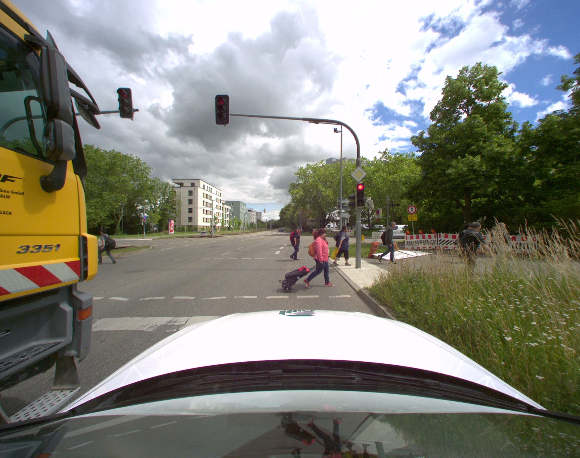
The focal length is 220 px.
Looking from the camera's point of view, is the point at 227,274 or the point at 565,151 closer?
the point at 227,274

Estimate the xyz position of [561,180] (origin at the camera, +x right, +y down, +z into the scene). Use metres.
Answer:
(13.16, -2.30, 10.69)

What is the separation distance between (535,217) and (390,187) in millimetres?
25178

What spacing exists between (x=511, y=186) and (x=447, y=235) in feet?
45.5

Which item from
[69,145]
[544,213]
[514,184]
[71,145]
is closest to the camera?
[71,145]

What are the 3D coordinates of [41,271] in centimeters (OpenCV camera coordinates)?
(-166, 28, 142)

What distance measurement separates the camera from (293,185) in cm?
4368

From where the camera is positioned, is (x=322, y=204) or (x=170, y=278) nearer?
(x=170, y=278)

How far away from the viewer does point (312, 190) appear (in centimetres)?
4361

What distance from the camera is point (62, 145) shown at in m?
1.33

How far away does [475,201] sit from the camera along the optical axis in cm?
1557

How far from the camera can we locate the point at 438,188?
1700 cm

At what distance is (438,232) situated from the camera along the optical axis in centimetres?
1723

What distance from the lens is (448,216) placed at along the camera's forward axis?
16.6m

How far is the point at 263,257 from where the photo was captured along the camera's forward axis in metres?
11.5

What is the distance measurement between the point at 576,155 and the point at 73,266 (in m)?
18.7

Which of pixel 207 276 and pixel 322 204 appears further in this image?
pixel 322 204

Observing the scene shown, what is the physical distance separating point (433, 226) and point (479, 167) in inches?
258

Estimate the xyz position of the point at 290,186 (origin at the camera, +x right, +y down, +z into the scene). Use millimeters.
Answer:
(-653, -8299, 44084)

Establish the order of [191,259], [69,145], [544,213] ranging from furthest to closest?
[544,213], [191,259], [69,145]

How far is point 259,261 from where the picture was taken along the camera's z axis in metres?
10.0

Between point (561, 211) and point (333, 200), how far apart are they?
34.4m

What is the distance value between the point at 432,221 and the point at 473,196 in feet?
12.9
